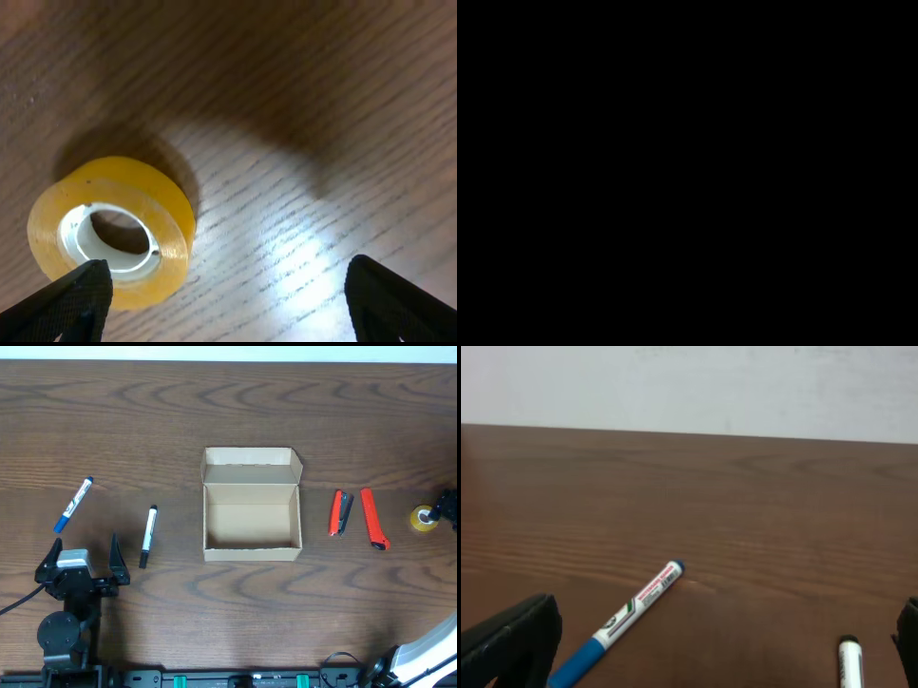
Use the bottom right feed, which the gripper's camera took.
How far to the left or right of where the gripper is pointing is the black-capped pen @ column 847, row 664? Right: 84mm
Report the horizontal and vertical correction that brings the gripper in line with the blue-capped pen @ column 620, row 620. Left: 81mm, then down: 144mm
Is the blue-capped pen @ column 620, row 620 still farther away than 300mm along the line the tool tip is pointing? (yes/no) No
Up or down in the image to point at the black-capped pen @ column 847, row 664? Down
